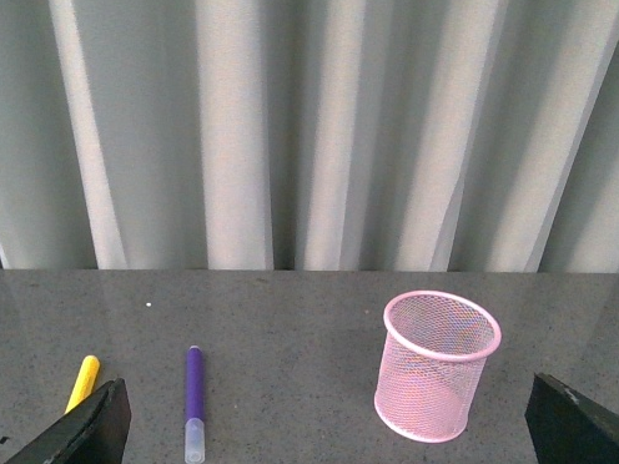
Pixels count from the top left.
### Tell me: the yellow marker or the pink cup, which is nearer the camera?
pink cup

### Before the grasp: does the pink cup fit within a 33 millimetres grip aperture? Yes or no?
No.

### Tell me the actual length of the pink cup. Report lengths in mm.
125

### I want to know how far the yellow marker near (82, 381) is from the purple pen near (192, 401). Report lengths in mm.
105

